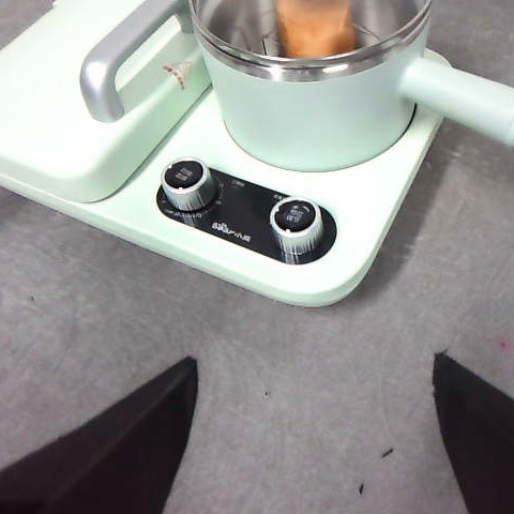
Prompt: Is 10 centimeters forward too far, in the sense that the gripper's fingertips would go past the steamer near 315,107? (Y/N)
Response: N

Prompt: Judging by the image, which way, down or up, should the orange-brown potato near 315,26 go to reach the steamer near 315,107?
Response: down

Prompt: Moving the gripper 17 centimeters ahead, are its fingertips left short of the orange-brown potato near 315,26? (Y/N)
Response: Y

